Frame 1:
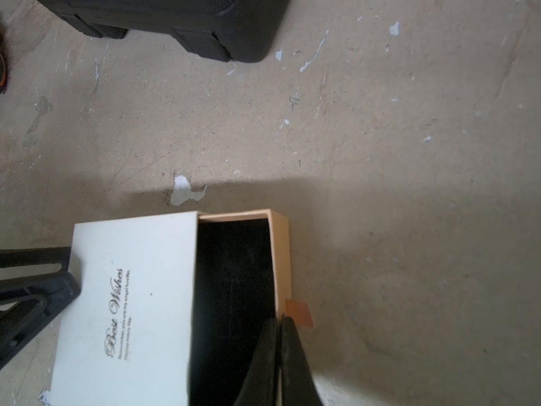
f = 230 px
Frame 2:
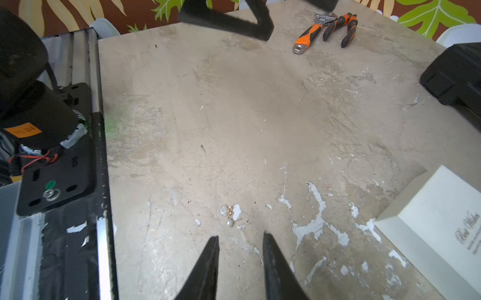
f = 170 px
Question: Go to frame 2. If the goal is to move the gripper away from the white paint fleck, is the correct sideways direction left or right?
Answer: Left.

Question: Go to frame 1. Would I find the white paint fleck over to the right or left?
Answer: Left.

